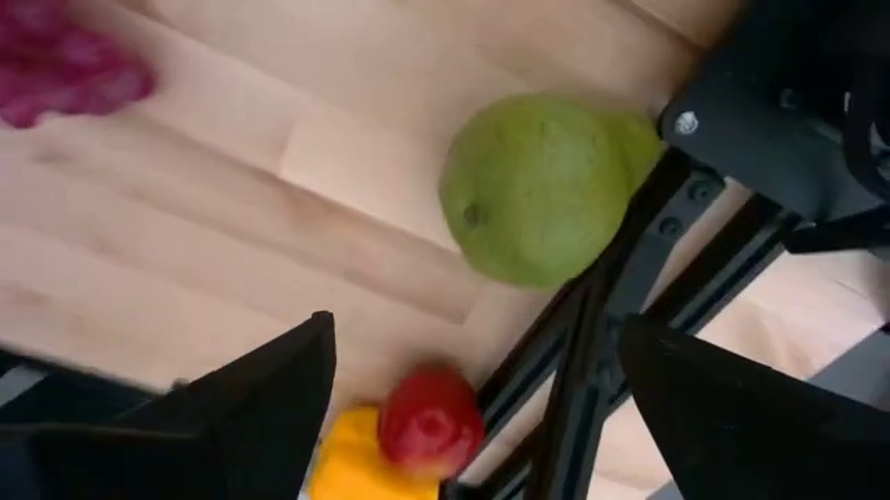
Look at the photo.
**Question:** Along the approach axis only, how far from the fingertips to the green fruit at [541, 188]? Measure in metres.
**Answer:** 0.066 metres

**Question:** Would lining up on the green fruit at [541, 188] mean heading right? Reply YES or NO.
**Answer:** YES

